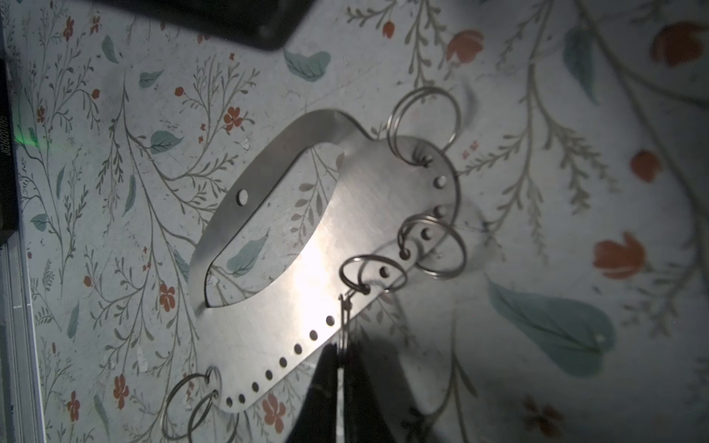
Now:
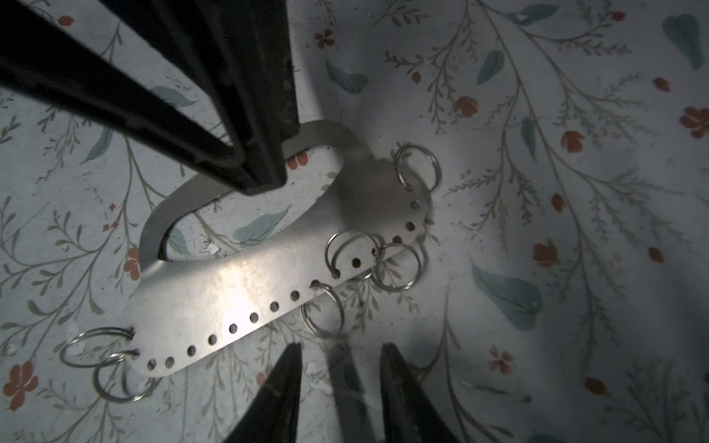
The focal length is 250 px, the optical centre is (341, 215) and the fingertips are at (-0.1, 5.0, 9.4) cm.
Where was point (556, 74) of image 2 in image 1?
out of view
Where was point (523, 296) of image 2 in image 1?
[578, 325]
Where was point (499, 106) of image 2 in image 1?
[519, 26]
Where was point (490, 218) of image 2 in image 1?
[513, 211]
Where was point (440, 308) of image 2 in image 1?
[445, 341]
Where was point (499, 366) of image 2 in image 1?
[539, 425]
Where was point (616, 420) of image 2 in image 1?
out of view
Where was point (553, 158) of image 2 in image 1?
[633, 86]
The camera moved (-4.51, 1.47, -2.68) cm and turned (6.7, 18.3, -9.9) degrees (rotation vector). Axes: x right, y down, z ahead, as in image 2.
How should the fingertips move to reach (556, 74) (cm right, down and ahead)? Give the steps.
In image 1: out of view, so can't triangulate
Estimated depth ~ 13.1 cm
Right of the camera ~ 11.3 cm
Down from the camera ~ -6.9 cm
From the fingertips = (right, down, depth) - fingertips = (11.3, -6.9, 13.1) - (-0.1, 5.0, 9.4) = (11.4, -11.9, 3.7) cm
Is that point where the fingertips would close? no
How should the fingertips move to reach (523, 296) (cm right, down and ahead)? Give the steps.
In image 1: (578, 325)
Lens distortion: small
Corrected for the turn = (578, 325) rotated by (-6.7, -18.3, 9.9) degrees = (448, 364)
Disparity in x = 448 - 523 = -75 px
Pixels from centre = 448 - 341 = 107 px
Depth = (focal length * move right - pixels from centre * move ahead) / disparity = (250 * (-4.51) - 107 * (-2.68)) / (-75) = (-1127.5 - (-286.76)) / (-75) = -840.74 / (-75) = 11.2 cm
Right of the camera ~ 8.2 cm
Down from the camera ~ 3.4 cm
From the fingertips = (right, down, depth) - fingertips = (8.2, 3.4, 11.2) - (-0.1, 5.0, 9.4) = (8.3, -1.6, 1.8) cm
Is that point where the fingertips would close? no
